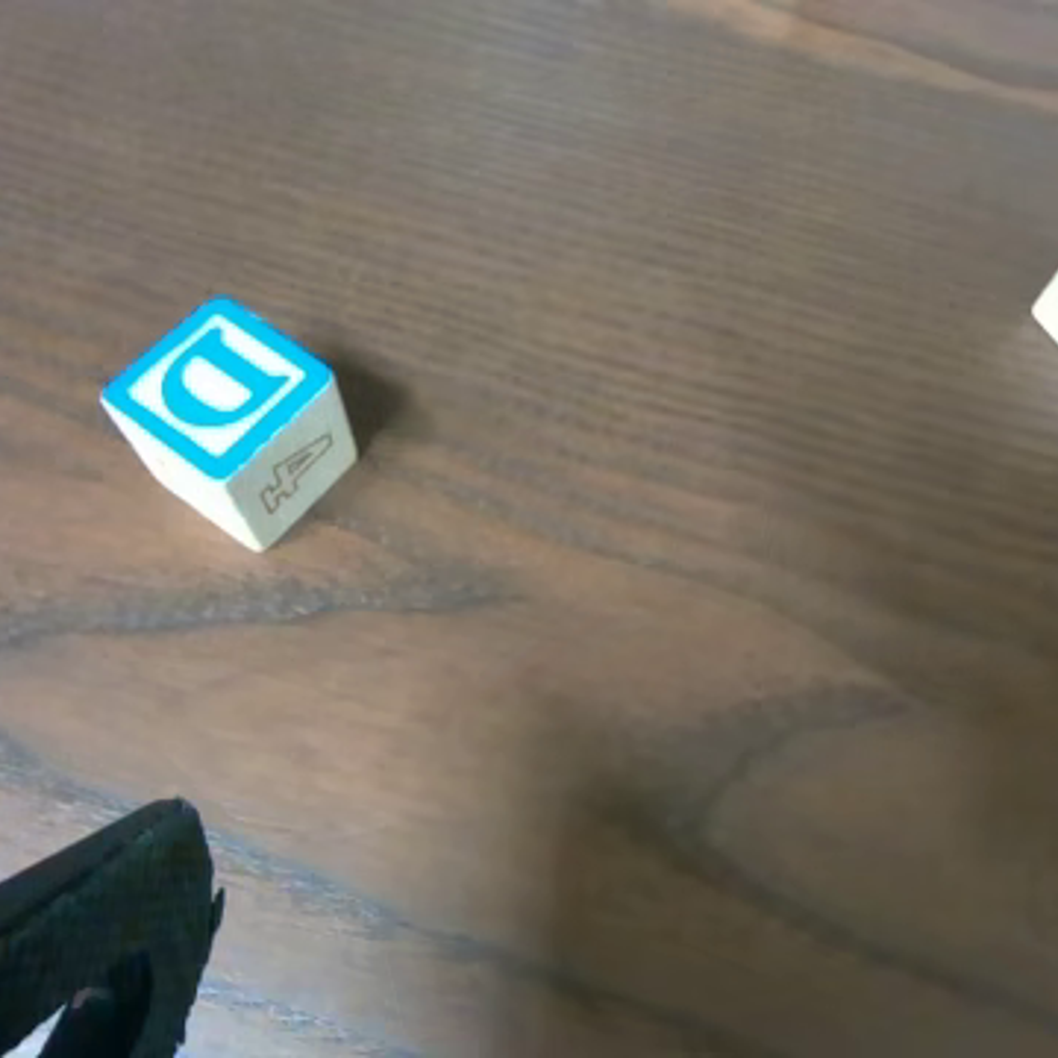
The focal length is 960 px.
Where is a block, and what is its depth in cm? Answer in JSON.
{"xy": [227, 409], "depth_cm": 16.6}
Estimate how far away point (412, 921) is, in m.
0.162
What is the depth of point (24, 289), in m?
0.206
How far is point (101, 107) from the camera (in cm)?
23.0
